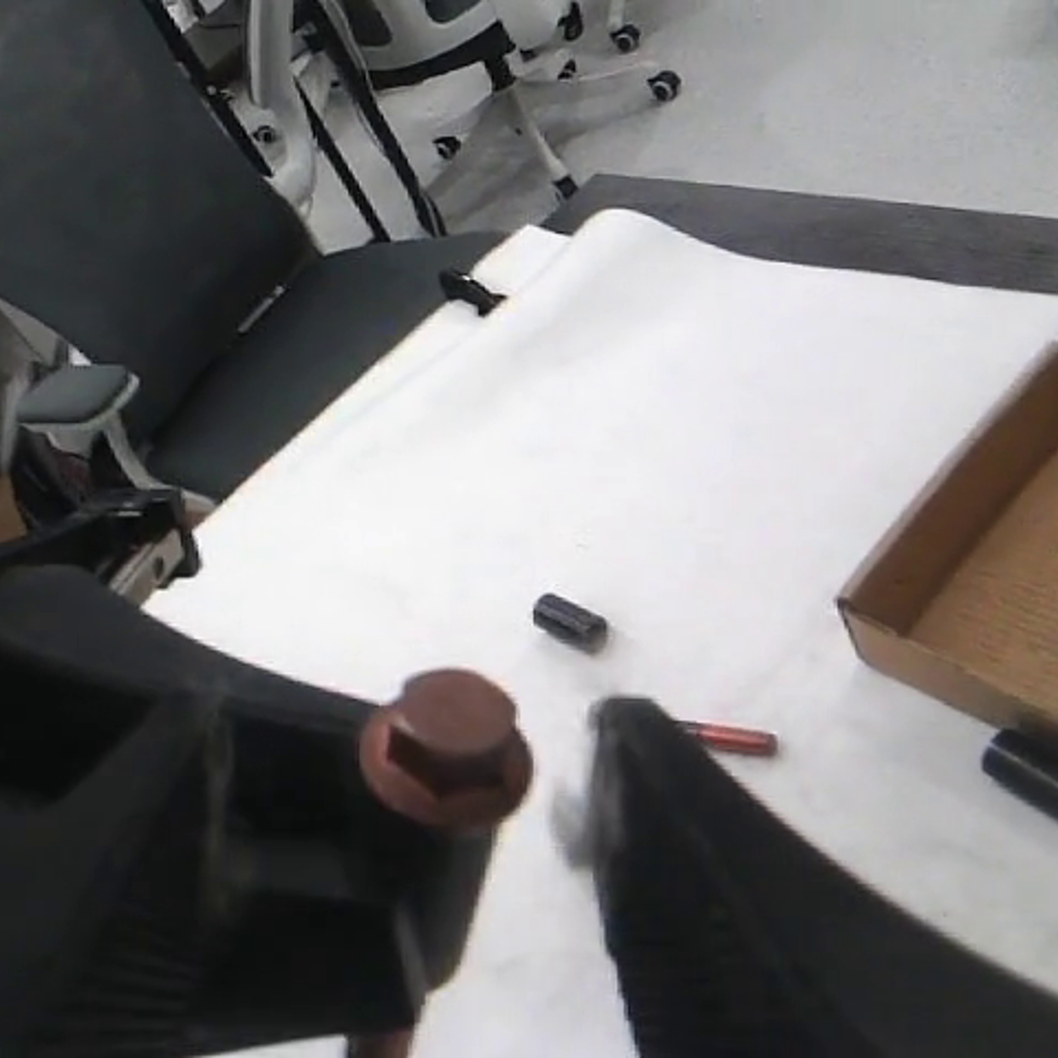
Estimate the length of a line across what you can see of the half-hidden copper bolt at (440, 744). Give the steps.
Actual span ≈ 1.8 cm
Opposite edges: (398, 702), (510, 814)
Span in pixels = √((510 - 398)² + (814 - 702)²) = 158 px
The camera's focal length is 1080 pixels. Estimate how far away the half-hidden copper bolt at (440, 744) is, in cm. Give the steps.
Depth = focal length × actual span / span in pixels = 1080 × 1.8 / 158 = 12.3 cm
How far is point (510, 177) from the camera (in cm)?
259.3
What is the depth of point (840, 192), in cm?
192.2
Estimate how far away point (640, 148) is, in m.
2.398
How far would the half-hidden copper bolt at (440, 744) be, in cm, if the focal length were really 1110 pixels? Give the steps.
Depth = focal length × actual span / span in pixels = 1110 × 1.8 / 158 = 12.6 cm
